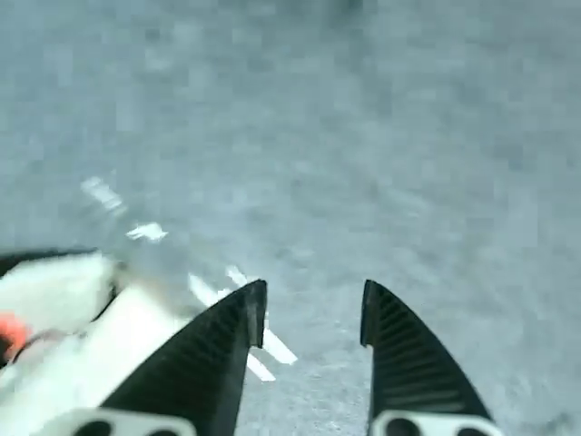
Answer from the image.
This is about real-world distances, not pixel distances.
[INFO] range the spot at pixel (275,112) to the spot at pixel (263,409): 175 millimeters.
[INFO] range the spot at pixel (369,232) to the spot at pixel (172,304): 108 millimeters.
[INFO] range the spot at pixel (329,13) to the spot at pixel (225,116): 57 millimeters.
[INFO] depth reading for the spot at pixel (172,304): 213 millimeters.
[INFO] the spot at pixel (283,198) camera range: 184 millimeters.
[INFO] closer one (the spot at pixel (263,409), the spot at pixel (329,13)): The spot at pixel (329,13).
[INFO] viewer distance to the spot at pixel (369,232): 189 millimeters.
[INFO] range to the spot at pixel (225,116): 170 millimeters.
